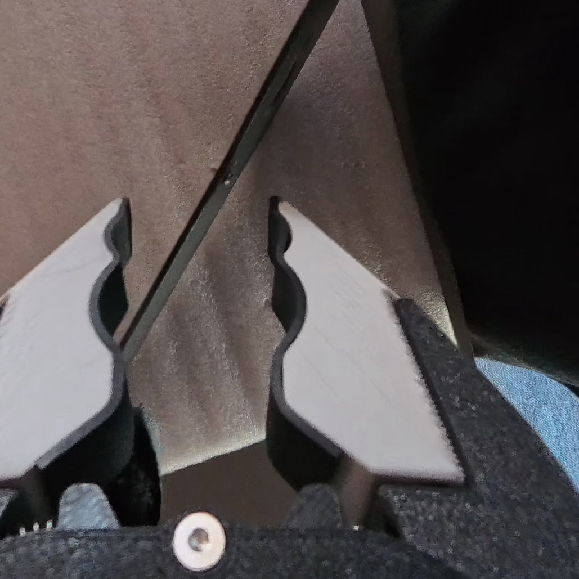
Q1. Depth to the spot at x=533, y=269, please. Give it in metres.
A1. 0.257

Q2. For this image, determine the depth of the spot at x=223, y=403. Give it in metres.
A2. 0.284

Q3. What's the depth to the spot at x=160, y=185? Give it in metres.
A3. 0.254

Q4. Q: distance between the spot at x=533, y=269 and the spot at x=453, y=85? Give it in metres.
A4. 0.108

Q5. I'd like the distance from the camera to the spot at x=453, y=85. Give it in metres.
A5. 0.265

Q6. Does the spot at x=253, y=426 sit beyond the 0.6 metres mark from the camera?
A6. no

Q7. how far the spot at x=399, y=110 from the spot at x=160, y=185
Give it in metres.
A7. 0.153

